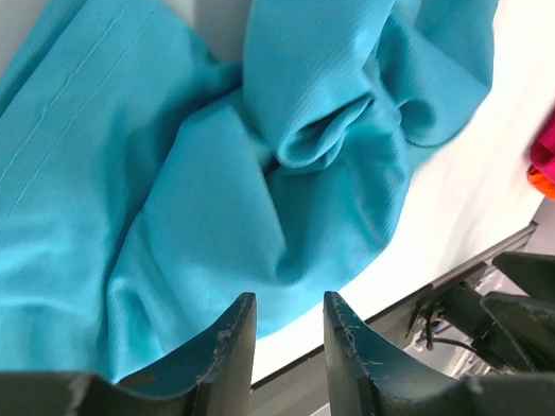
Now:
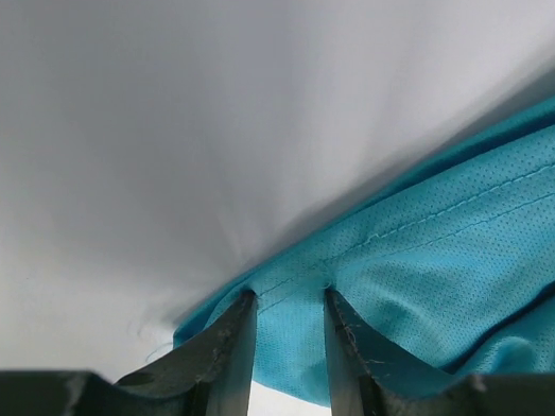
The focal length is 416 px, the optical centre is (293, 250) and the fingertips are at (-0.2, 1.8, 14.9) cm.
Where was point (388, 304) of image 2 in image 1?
[22, 307]
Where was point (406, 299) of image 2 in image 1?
[26, 296]
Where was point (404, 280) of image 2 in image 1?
[9, 283]
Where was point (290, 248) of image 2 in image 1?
out of view
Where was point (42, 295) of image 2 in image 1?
out of view
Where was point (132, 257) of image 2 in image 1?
out of view
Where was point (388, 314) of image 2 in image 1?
[30, 315]
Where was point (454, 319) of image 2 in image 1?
[72, 293]
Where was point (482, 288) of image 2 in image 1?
[67, 262]
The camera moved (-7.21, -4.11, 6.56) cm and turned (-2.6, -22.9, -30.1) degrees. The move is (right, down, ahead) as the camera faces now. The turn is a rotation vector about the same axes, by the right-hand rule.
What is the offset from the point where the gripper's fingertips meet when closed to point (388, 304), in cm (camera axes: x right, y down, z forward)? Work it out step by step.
In image 1: (22, 307)
Lens distortion: small
Corrected for the turn = (22, 307) rotated by (2.6, 22.9, 30.1) degrees = (223, 198)
Shift in x = 223 - 388 = -165 px
Pixels from centre = 223 - 293 = -70 px
Depth = (focal length × move right - pixels from centre × move ahead) / shift = (416 × (-7.21) - (-70) × 6.56) / (-165) = (-2999.36 - (-459.2)) / (-165) = -2540.16 / (-165) = 15.4 cm
Right of the camera = (x - centre x) × depth / focal length = (388 - 293) × 15.4 / 416 = 3.5 cm
Down from the camera = (y - centre y) × depth / focal length = (304 - 250) × 15.4 / 416 = 2.0 cm
Offset = (right, down, depth) - fingertips = (3.5, 2.0, 15.4) - (-0.2, 1.8, 14.9) = (3.7, 0.2, 0.5) cm
Between the fingers? maybe
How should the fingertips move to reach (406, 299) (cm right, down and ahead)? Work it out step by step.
In image 1: (26, 296)
Lens distortion: small
Corrected for the turn = (26, 296) rotated by (2.6, 22.9, 30.1) degrees = (230, 192)
Shift in x = 230 - 406 = -176 px
Pixels from centre = 230 - 293 = -63 px
Depth = (focal length × move right - pixels from centre × move ahead) / shift = (416 × (-7.21) - (-63) × 6.56) / (-176) = (-2999.36 - (-413.28)) / (-176) = -2586.08 / (-176) = 14.7 cm
Right of the camera = (x - centre x) × depth / focal length = (406 - 293) × 14.7 / 416 = 4.0 cm
Down from the camera = (y - centre y) × depth / focal length = (299 - 250) × 14.7 / 416 = 1.7 cm
Offset = (right, down, depth) - fingertips = (4.0, 1.7, 14.7) - (-0.2, 1.8, 14.9) = (4.2, -0.1, -0.2) cm
Between the fingers? maybe
